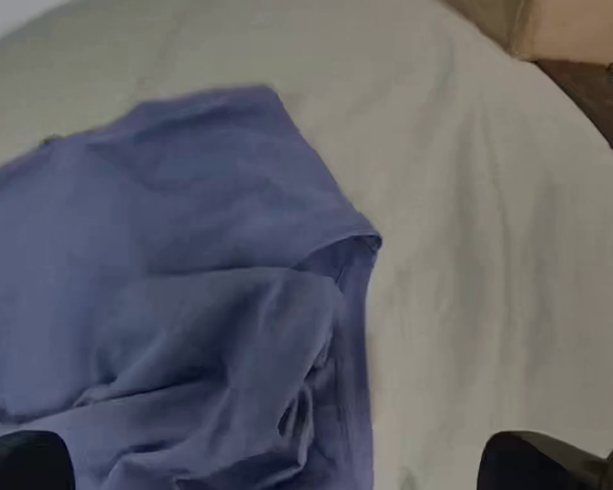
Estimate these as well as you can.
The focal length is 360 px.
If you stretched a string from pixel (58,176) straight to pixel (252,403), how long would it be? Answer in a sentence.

Measured in 3D, the distance from pixel (58,176) to pixel (252,403) is 0.221 meters.

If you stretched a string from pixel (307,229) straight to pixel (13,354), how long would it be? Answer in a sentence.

Measured in 3D, the distance from pixel (307,229) to pixel (13,354) is 0.229 meters.

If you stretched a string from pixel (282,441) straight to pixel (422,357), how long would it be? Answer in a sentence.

Measured in 3D, the distance from pixel (282,441) to pixel (422,357) is 0.081 meters.

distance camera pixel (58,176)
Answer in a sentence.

The camera sees pixel (58,176) at a depth of 0.232 meters.

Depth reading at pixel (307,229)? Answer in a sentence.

From where the picture was taken, pixel (307,229) is about 0.196 meters away.

